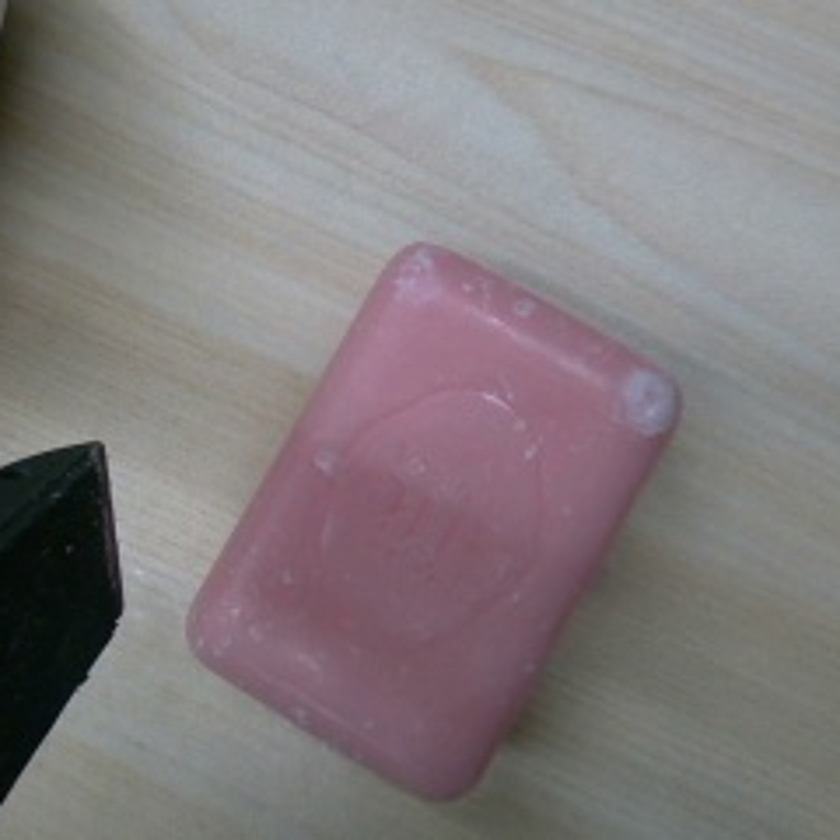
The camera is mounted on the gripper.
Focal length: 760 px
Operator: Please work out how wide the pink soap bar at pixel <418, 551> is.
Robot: 5.0cm.
